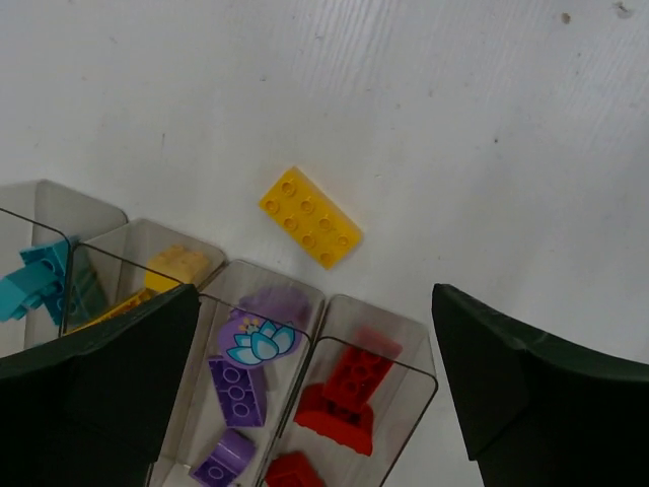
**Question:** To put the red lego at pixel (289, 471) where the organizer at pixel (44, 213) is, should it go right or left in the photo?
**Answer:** left

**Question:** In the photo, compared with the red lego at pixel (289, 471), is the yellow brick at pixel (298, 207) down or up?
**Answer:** up

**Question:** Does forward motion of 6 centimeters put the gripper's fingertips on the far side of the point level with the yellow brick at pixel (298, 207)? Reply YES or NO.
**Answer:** NO.

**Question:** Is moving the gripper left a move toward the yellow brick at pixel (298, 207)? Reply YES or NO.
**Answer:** YES.

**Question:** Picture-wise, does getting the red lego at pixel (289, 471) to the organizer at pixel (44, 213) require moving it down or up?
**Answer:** up

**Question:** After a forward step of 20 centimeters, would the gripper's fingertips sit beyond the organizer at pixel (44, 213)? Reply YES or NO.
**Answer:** YES.

